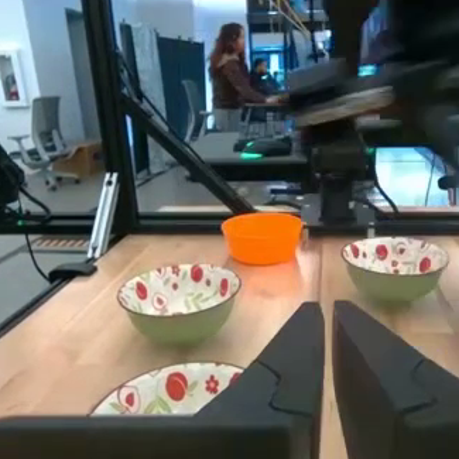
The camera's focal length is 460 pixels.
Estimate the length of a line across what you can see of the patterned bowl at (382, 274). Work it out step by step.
True size: about 10.6 cm
Edge pixels: (348, 269), (441, 269)
Size in the image = 441 - 348 = 93 px
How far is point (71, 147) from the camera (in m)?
4.093
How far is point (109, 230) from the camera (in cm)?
71.0
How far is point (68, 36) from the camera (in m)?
4.254
